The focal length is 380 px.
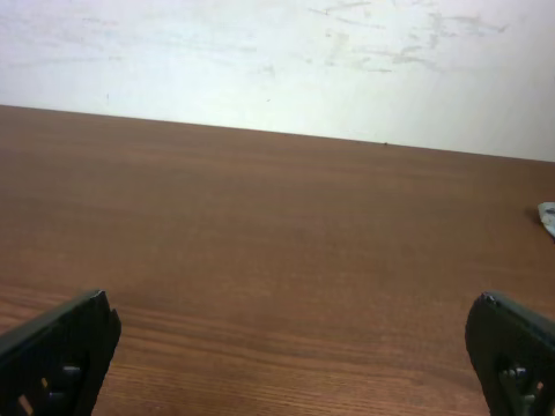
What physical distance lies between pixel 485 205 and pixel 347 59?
0.912ft

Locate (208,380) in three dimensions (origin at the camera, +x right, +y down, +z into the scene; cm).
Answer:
(-4.7, 11.9, 25.9)

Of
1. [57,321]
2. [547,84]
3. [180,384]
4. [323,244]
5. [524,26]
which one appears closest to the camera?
[57,321]

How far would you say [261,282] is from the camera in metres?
0.34

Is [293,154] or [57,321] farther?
[293,154]

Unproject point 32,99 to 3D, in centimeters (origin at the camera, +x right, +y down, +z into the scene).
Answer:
(-40.9, -18.1, 63.7)

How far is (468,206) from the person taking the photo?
0.46 m

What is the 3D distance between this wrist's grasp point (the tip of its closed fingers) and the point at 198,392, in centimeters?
19.0

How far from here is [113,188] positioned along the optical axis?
0.45m

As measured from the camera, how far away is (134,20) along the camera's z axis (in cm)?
54.5

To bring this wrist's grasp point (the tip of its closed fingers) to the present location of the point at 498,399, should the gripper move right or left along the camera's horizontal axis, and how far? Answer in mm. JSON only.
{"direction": "right", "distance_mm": 47}

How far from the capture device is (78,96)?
2.049ft

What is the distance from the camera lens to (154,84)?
59.7 cm

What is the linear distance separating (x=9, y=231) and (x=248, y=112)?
0.36m

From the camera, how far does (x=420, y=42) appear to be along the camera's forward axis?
51.7 cm

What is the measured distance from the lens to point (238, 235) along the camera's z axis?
39.4 cm

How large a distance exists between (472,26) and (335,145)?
0.25 m

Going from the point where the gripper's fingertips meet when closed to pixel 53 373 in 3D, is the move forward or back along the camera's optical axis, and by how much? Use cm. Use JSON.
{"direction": "back", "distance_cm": 2.0}

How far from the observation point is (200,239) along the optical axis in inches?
15.09

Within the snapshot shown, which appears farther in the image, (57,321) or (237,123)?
(237,123)

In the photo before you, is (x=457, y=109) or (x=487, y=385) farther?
(x=457, y=109)

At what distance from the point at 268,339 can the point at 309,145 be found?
0.36m

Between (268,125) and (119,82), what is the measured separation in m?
0.25

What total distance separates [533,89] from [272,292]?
0.50 m

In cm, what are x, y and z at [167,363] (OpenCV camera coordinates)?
(-7.8, 11.1, 26.9)

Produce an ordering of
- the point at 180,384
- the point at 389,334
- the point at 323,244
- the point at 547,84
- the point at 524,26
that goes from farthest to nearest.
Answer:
the point at 547,84 → the point at 524,26 → the point at 323,244 → the point at 389,334 → the point at 180,384

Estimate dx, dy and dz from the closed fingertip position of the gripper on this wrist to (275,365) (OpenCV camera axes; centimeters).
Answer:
(-0.4, 8.0, 17.7)
